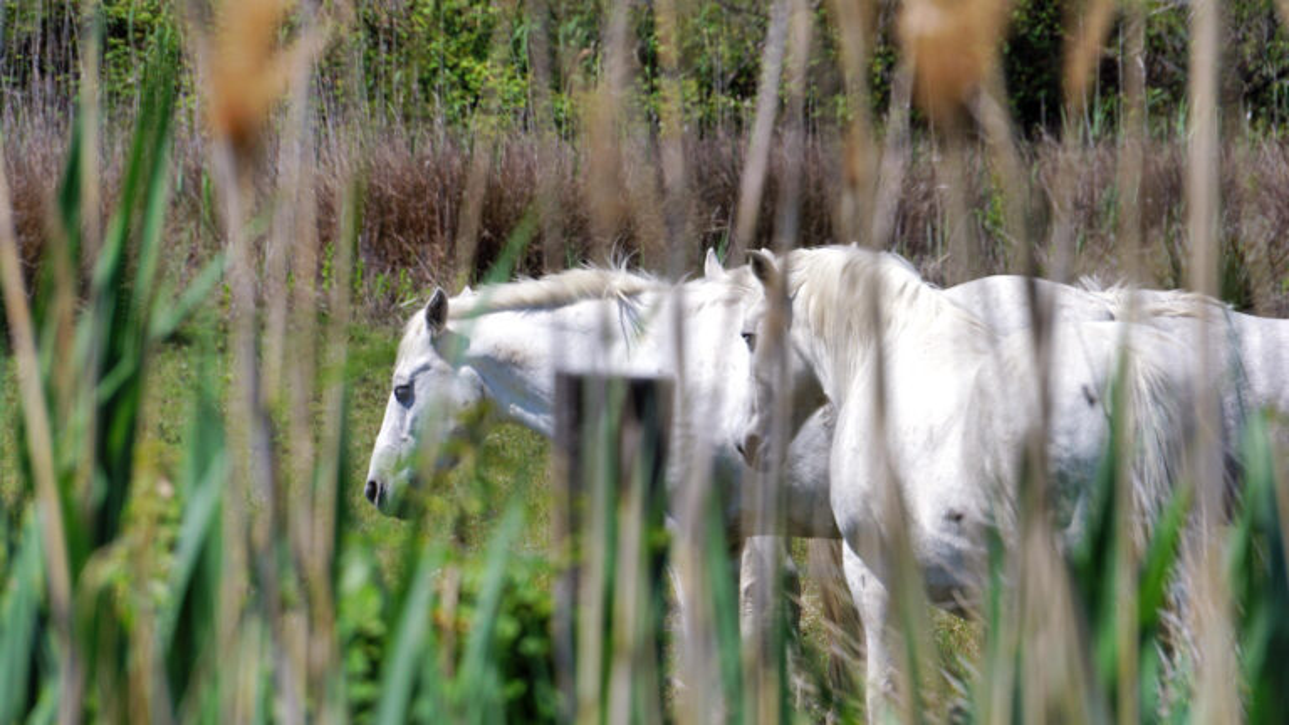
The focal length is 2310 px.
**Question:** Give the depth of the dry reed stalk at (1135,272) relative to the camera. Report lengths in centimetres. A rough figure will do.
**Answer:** Looks like 285 cm.

